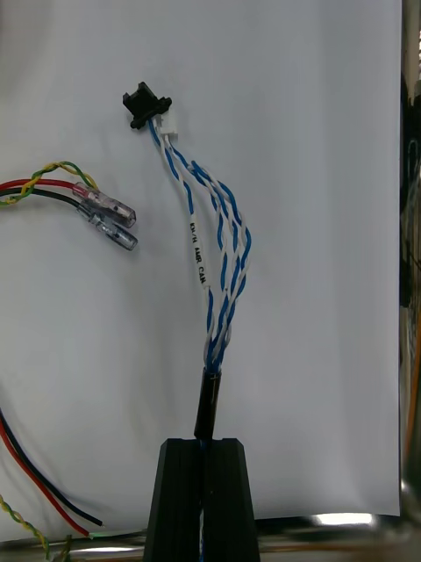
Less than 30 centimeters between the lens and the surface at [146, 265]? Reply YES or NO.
YES.
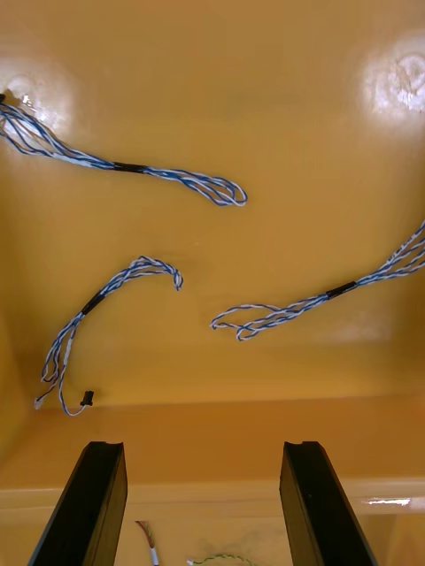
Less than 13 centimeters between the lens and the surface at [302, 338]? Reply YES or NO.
NO.
